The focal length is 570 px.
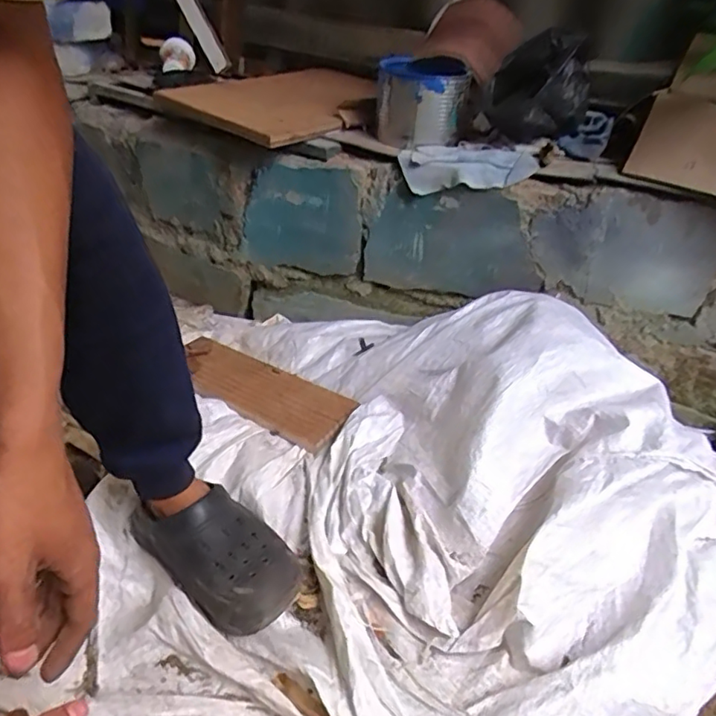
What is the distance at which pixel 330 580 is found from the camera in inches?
26.29

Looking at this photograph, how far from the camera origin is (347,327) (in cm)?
105.8

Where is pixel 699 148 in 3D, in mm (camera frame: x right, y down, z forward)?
(476, -292, 801)

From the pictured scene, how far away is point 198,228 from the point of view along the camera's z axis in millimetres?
1127

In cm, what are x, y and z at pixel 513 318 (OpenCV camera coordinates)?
(24.0, -6.1, 88.2)

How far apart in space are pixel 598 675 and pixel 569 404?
33.7cm

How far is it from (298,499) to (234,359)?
35.1 cm

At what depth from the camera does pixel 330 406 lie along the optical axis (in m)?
0.924

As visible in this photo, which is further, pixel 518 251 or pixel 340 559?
pixel 518 251

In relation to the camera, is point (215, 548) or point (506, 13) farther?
point (506, 13)

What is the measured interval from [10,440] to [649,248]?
88.8 cm

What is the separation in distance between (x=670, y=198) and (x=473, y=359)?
0.400 m

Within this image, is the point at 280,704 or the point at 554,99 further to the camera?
the point at 554,99

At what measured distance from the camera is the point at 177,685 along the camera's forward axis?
0.611 meters

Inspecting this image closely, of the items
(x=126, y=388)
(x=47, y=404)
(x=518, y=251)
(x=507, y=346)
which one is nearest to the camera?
(x=47, y=404)

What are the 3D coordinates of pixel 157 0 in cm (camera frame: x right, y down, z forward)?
(-46.4, -82.7, 132.7)

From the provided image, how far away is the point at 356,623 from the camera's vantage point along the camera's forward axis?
644 millimetres

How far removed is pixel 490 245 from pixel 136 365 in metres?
0.625

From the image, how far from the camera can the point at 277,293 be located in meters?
1.115

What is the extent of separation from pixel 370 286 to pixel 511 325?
28.8 cm

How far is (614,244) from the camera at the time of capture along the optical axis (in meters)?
0.892

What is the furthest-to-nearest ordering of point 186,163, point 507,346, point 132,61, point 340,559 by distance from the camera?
point 132,61 → point 186,163 → point 507,346 → point 340,559

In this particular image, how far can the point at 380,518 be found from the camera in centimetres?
73.5
